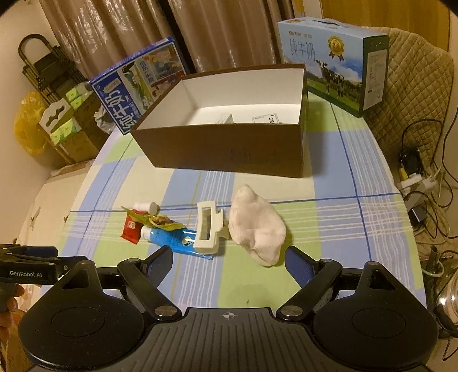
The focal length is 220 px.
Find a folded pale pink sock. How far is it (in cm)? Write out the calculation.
Pixel: (258, 229)
Edges: (231, 203), (281, 248)
Size in the image = √((281 - 231)² + (248 - 203)²) = 67 px
Real size ≈ 9.0 cm
Depth = focal length × real size / size in the image = 220 × 9.0 / 67 = 29.6 cm
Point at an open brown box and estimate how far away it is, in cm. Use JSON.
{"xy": [217, 149], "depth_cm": 37.5}
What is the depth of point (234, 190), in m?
0.395
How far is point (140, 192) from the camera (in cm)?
46.2
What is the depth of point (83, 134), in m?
1.046
